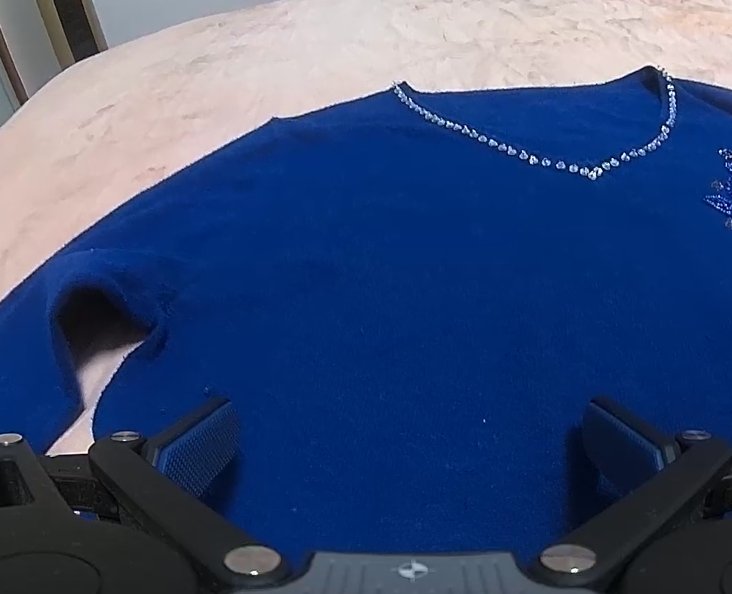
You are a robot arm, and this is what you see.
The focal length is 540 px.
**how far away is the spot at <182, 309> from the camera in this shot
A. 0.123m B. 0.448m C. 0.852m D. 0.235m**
D.

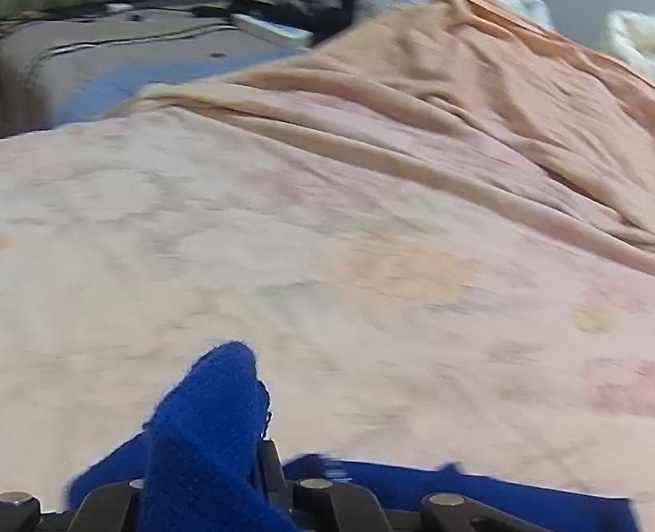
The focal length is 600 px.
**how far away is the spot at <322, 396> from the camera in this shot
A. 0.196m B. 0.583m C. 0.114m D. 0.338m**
D.

